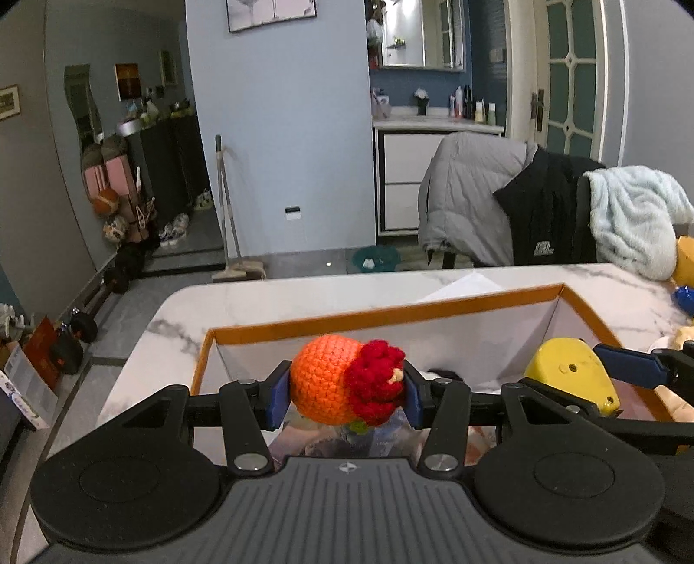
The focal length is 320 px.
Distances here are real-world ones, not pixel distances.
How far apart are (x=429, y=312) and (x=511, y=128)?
5.231 ft

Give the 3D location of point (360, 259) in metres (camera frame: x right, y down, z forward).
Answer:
(0.065, -0.160, 1.589)

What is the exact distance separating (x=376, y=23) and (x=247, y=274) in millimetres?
1664

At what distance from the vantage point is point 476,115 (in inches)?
61.84

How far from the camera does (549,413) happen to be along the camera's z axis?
73mm

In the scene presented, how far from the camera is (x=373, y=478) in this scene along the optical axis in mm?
57

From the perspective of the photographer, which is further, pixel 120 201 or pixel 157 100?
pixel 157 100

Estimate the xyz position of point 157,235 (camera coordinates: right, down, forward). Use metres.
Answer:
(-1.351, -0.404, 2.016)

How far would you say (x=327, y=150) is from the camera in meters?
1.401

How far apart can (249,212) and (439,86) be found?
1426 mm

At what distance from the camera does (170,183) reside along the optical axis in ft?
6.967

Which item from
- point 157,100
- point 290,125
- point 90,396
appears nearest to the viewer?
point 90,396

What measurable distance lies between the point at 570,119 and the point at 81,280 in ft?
8.776

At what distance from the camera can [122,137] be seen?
5.444ft

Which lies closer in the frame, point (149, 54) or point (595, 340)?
point (595, 340)

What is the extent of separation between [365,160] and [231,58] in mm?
802

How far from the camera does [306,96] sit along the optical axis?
1.242 metres

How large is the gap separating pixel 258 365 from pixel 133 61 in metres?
2.973

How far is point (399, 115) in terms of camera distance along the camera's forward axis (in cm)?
169.6

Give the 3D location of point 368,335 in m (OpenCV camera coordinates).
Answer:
(0.013, 0.027, 0.202)

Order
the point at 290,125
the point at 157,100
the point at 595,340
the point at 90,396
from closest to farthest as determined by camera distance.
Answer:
the point at 595,340
the point at 90,396
the point at 290,125
the point at 157,100

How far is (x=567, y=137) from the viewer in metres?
1.012
